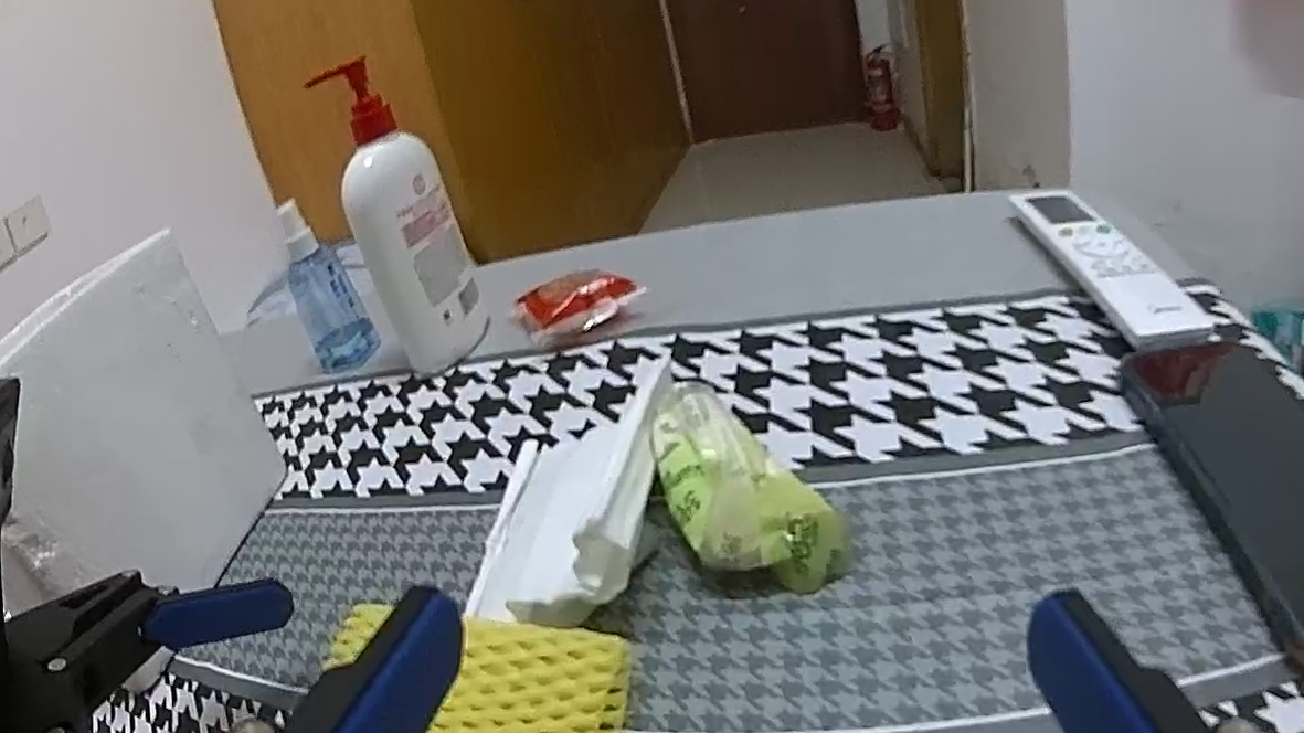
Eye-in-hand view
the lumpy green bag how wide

3.9 centimeters

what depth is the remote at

28.4 centimeters

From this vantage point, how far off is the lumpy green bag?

21.1 centimeters

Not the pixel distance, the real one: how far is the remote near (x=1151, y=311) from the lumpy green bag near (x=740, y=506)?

22.4 centimeters

